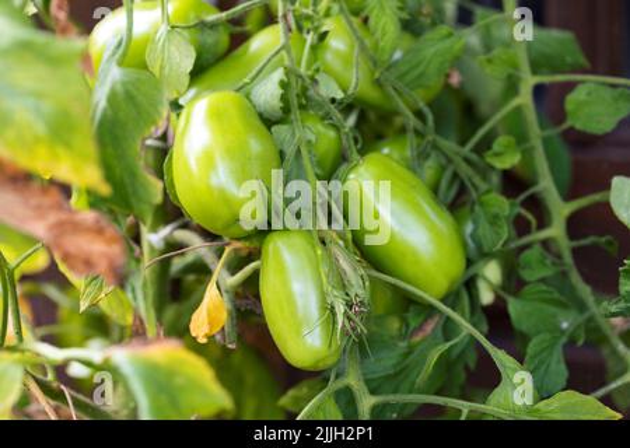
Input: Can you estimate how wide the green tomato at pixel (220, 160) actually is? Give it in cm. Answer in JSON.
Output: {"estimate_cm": 5}
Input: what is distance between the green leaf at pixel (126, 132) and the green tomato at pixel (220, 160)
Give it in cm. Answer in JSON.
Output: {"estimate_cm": 9}
